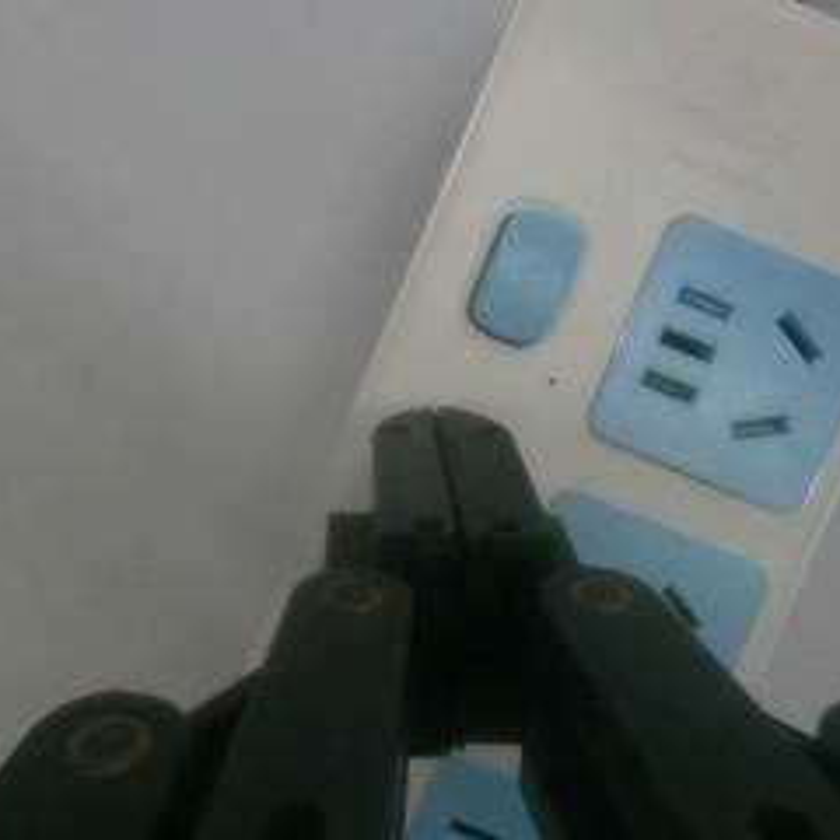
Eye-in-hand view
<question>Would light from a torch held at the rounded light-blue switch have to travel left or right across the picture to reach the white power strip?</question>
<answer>Right.</answer>
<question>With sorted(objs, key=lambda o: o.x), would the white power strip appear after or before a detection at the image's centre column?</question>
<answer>After.</answer>
